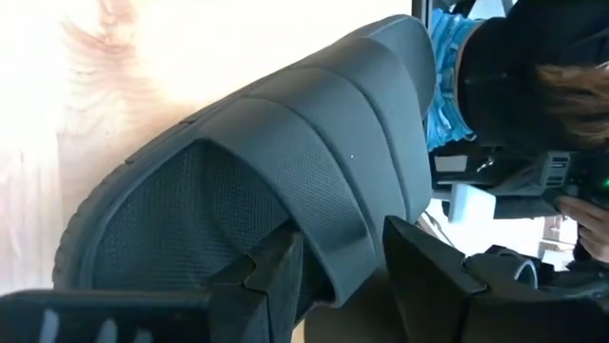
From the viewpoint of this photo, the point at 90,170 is 102 mm away.
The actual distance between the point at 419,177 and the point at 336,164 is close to 42 mm.
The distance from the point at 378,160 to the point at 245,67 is 77 mm.
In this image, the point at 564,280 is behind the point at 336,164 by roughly 274 mm.
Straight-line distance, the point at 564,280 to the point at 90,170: 495 mm.
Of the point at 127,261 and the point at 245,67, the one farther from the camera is the point at 245,67.
